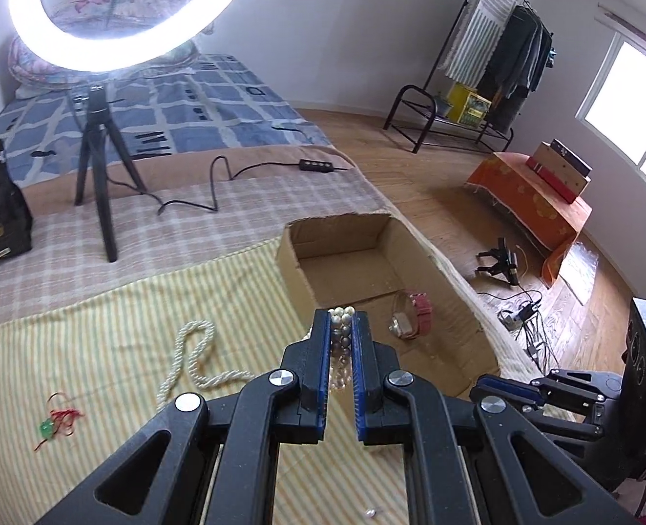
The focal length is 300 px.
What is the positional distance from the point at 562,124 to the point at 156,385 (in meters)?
3.497

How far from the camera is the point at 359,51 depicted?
1548 mm

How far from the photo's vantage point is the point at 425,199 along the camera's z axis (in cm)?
135.0

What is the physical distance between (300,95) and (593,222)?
300.1 centimetres

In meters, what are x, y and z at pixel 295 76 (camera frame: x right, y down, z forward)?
(-0.177, -1.083, 1.519)

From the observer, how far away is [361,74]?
66.89 inches

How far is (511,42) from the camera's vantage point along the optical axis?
4.525ft

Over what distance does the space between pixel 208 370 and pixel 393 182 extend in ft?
4.188

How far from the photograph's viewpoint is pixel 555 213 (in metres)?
1.185

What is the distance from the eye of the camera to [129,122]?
1.756 feet

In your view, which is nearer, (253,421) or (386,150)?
(253,421)

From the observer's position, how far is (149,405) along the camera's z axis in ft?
0.704

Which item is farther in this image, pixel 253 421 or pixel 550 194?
pixel 550 194

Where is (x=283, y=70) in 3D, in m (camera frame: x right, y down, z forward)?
(-0.238, -1.087, 1.459)

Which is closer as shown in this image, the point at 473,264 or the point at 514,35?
the point at 473,264

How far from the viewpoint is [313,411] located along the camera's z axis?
0.238 feet

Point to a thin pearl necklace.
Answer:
(340,335)

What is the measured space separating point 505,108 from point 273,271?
2.470 meters
